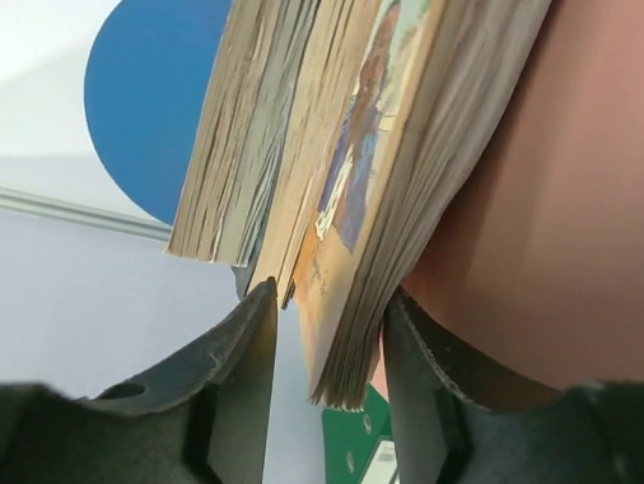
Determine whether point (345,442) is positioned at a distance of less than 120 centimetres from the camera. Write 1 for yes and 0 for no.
1

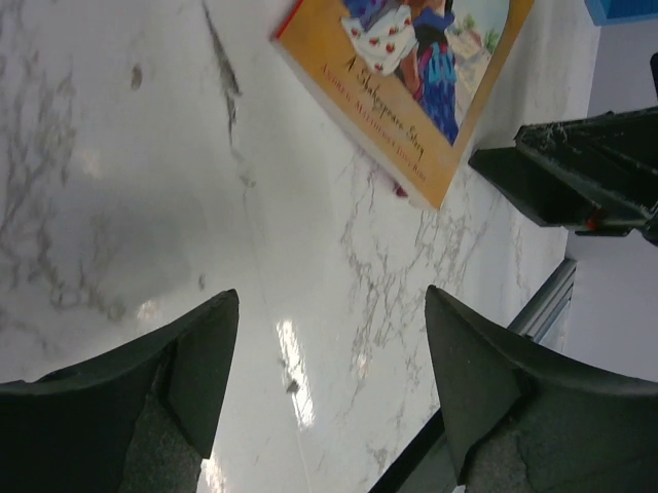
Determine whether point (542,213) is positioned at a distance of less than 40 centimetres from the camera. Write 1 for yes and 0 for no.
1

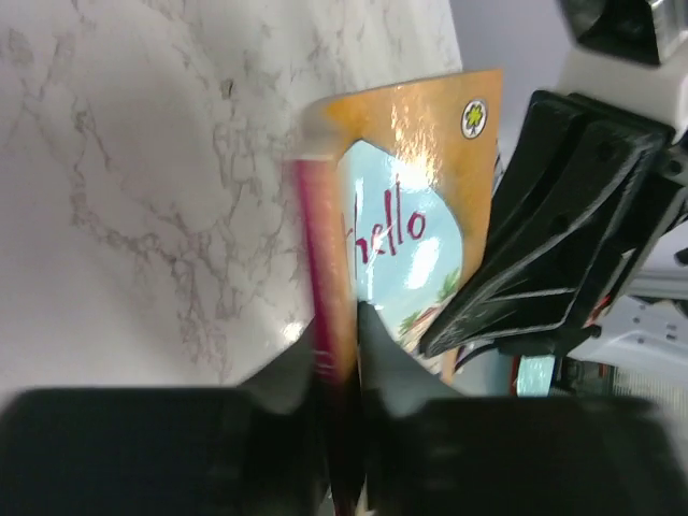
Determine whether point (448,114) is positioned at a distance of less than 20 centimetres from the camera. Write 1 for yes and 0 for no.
1

